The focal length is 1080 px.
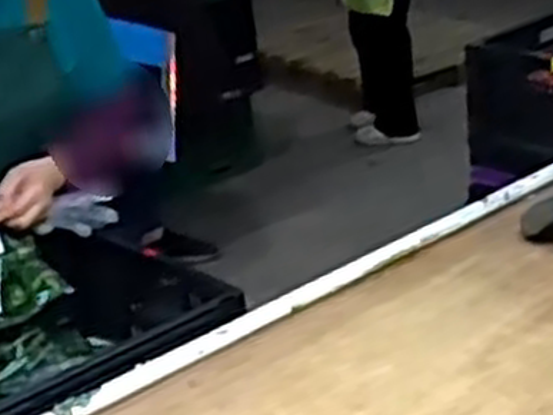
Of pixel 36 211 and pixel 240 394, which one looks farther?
pixel 36 211

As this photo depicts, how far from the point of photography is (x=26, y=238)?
1.519 metres

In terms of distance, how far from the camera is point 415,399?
4.017 ft

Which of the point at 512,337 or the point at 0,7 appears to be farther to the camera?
the point at 0,7

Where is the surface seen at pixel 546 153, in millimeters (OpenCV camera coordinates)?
(545, -109, 2149)

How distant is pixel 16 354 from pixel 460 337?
595 millimetres

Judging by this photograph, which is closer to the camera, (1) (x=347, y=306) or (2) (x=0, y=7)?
(1) (x=347, y=306)

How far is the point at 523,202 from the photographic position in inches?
65.00

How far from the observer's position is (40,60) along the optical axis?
1.638m

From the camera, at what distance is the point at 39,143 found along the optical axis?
5.454 feet

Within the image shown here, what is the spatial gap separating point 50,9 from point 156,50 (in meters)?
1.201

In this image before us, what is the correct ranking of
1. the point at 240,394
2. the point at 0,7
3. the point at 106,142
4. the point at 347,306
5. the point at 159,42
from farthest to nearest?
the point at 159,42, the point at 106,142, the point at 0,7, the point at 347,306, the point at 240,394

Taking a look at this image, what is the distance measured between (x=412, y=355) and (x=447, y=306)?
0.126m

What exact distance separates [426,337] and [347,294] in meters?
0.136

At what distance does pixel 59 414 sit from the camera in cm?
122.8

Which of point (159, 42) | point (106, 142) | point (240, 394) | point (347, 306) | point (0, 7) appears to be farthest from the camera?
point (159, 42)

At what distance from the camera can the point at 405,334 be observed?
53.81 inches

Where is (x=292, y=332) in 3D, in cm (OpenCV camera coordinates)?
(2.0, 15.9, 137.8)

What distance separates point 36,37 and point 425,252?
64.5 centimetres

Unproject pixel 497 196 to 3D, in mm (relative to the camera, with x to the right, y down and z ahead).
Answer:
(357, -18, 1721)

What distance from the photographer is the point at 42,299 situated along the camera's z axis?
1.483 m

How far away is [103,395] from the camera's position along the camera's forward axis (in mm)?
1265

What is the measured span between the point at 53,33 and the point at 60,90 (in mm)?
87
